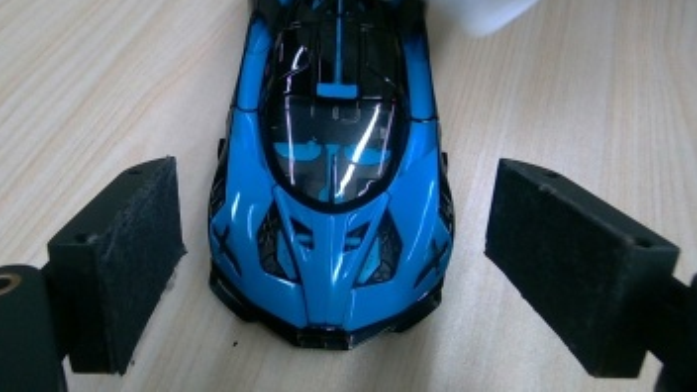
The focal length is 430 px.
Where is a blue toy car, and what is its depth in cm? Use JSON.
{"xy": [333, 216], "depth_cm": 11.8}
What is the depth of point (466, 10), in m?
0.114
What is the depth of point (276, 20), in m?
0.142
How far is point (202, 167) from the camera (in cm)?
15.0
